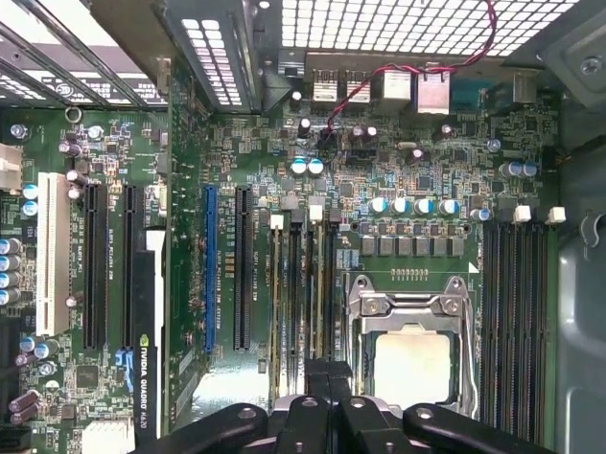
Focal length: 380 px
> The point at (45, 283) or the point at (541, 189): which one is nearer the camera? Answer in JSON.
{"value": "point at (45, 283)"}
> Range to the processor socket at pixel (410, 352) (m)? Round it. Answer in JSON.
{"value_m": 0.21}
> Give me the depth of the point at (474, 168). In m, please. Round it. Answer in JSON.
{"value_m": 0.22}
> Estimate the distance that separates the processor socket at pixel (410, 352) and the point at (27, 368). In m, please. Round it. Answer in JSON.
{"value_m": 0.21}
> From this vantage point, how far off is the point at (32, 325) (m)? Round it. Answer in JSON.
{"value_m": 0.20}
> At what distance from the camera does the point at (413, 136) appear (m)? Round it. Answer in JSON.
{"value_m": 0.22}
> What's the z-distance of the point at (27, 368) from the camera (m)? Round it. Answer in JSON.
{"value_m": 0.21}
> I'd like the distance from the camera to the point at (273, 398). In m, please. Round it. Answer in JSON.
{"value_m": 0.21}
